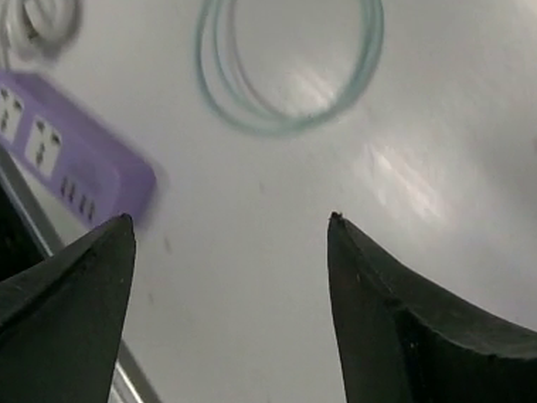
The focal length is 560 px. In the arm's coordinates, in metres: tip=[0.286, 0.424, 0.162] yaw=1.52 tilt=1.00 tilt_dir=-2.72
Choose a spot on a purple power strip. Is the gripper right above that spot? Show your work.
Purple power strip: pixel (102, 180)
Going straight down, the gripper lands at: (416, 192)
Error right in the image ≈ -0.187 m
Error up in the image ≈ 0.000 m
Image right, in the arm's axes = (cos(yaw), sin(yaw)) = (cos(1.52), sin(1.52)) = (0.051, 0.999)
Image up, in the arm's axes = (-sin(yaw), cos(yaw)) = (-0.999, 0.051)
Move = error right · image right + error up · image up = -0.187 · (0.051, 0.999) + 0.000 · (-0.999, 0.051) = (-0.010, -0.187) m
Target = tip + move = (0.286, 0.424) + (-0.010, -0.187) = (0.276, 0.237) m
Distance to move = √((-0.010)² + (-0.187)²) = 0.187 m
Lined up (within 0.02 m)? 0.187 ≥ 0.02, so no
